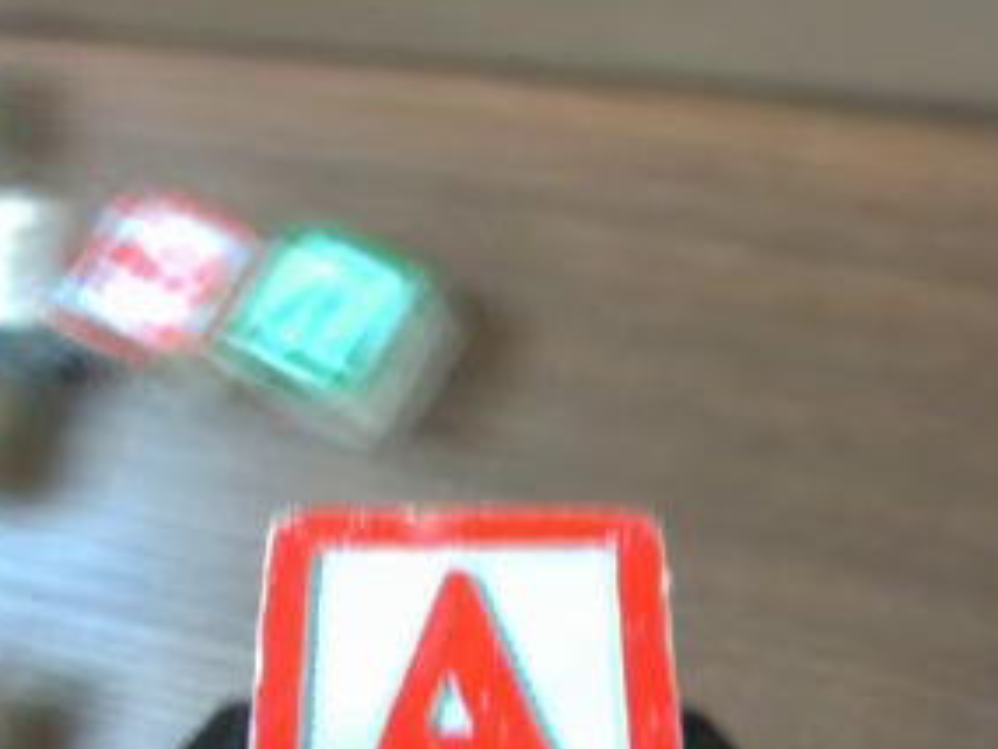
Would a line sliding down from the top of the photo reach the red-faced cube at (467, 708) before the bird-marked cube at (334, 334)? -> No.
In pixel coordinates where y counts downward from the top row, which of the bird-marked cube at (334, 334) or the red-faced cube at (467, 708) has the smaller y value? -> The bird-marked cube.
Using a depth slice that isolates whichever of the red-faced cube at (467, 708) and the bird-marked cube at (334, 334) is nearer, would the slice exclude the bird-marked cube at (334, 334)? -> Yes.
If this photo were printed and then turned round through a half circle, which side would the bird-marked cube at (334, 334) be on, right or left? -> Right.
